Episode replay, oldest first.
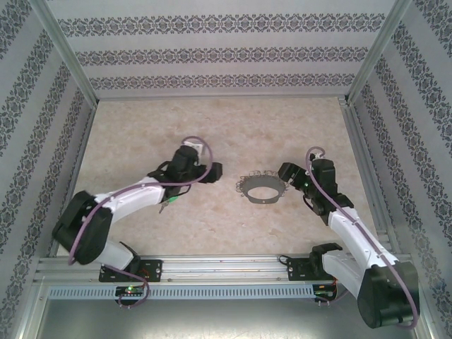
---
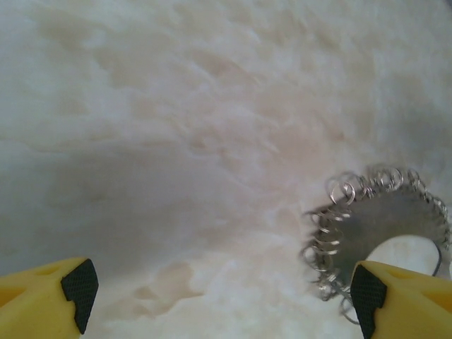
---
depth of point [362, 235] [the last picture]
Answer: 249 millimeters.
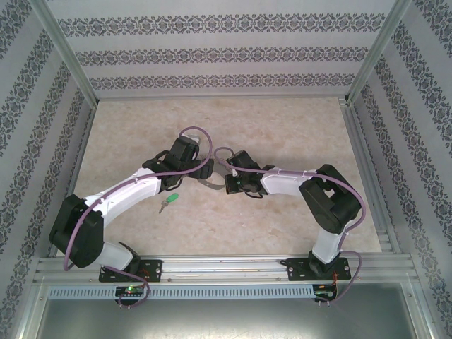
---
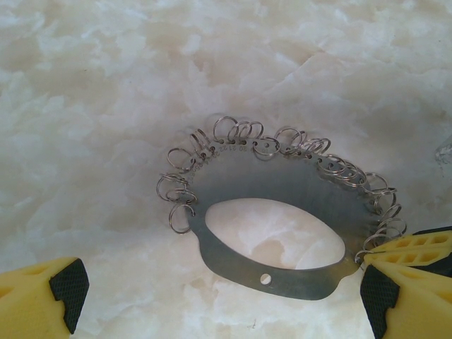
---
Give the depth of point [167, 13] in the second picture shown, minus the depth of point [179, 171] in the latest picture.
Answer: 37 millimeters.
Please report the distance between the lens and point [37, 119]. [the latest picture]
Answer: 233 millimeters.
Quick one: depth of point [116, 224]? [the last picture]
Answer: 214 millimeters.
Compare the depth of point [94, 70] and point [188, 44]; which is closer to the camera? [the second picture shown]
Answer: Point [94, 70].
